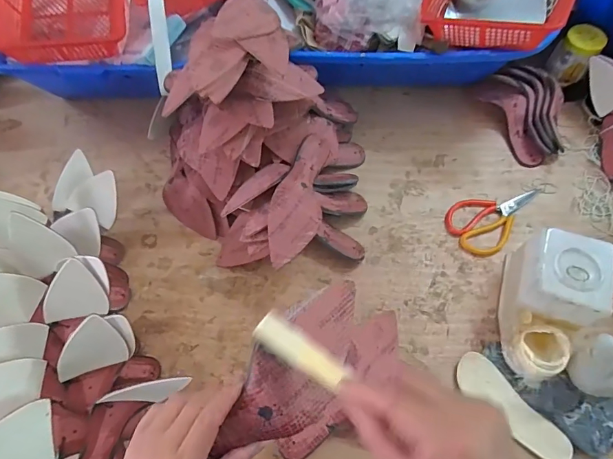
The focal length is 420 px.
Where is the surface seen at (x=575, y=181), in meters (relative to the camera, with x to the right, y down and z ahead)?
(0.509, -0.092, 0.814)

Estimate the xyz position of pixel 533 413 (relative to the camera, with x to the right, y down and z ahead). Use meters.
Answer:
(0.324, 0.264, 0.612)

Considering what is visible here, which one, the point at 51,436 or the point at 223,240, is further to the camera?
the point at 223,240

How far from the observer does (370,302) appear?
709 millimetres

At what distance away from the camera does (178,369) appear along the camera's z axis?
2.152 feet

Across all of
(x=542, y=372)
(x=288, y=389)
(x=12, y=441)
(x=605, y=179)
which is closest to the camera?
(x=288, y=389)

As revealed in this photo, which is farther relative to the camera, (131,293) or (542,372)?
(131,293)

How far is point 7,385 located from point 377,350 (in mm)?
490

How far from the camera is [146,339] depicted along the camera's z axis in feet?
2.205

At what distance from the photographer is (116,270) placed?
70.6 cm

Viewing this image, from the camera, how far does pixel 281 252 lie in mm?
644

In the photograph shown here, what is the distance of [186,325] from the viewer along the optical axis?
689 millimetres

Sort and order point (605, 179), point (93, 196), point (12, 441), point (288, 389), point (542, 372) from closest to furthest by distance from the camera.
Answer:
point (288, 389) → point (12, 441) → point (542, 372) → point (93, 196) → point (605, 179)

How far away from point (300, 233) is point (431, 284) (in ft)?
0.828

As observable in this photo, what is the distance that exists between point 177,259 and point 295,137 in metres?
0.303

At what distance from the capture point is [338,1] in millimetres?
755

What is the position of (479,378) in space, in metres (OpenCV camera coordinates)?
(0.259, 0.224, 0.638)

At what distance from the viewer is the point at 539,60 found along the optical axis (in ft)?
3.019

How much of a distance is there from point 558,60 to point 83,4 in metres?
0.963

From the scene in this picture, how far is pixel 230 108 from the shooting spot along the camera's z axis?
64.6cm

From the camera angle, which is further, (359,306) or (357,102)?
(357,102)

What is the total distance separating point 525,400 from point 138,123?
34.10 inches

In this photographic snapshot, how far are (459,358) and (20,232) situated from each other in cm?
68.7
